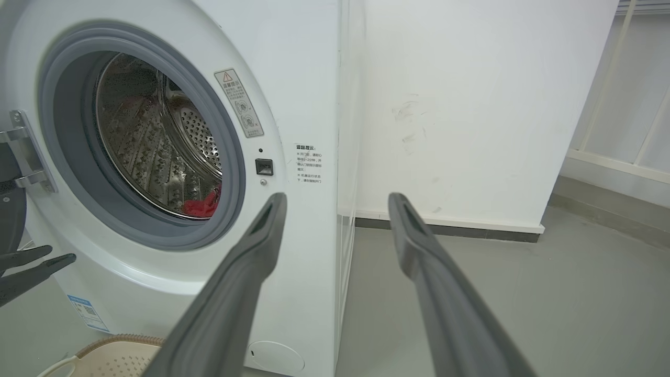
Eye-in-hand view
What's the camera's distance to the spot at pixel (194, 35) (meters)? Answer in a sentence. The estimated depth of the spot at pixel (194, 35) from the camera is 0.282 meters.
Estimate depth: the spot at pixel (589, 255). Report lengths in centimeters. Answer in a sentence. Measured from the camera, the spot at pixel (589, 255) is 88.4 centimeters away.
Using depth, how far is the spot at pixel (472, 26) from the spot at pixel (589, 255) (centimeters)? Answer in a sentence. Between the spot at pixel (472, 26) and the spot at pixel (589, 255), the distance is 89.1 centimeters.
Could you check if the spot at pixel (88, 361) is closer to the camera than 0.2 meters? Nope.
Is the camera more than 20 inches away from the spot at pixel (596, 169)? Yep.
